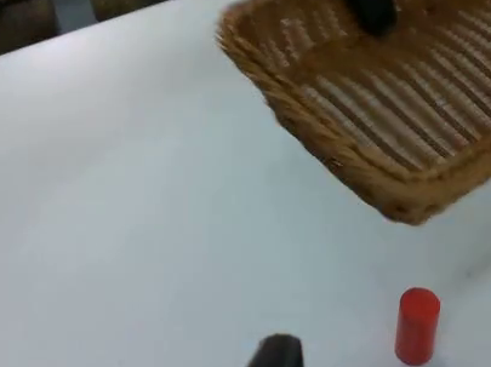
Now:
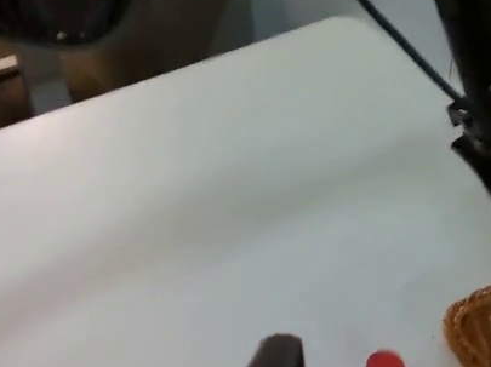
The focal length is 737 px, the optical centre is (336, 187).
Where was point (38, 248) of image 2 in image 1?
[64, 177]
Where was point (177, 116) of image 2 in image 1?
[204, 43]
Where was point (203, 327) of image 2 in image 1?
[232, 260]
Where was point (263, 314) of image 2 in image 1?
[293, 248]
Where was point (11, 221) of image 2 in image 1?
[37, 149]
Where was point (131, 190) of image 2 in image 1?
[157, 119]
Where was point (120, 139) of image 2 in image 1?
[145, 66]
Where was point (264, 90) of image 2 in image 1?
hidden
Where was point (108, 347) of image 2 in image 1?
[137, 278]
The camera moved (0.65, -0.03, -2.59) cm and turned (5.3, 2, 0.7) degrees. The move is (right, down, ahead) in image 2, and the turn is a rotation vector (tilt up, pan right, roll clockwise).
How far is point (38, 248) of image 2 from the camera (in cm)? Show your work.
Match in image 1: (64, 177)
Lens distortion: small
Corrected for the turn = (64, 177) rotated by (-5.3, -2, -0.7) degrees = (34, 249)
Disparity in x = 34 - 38 = -4 px, too small to triangulate
Depth by eye ≈ 71.9 cm
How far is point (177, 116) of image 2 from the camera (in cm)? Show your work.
Match in image 1: (204, 43)
Lens distortion: small
Corrected for the turn = (204, 43) rotated by (-5.3, -2, -0.7) degrees = (178, 114)
Disparity in y = 114 - 116 = -2 px, too small to triangulate
Depth by eye ≈ 89.8 cm
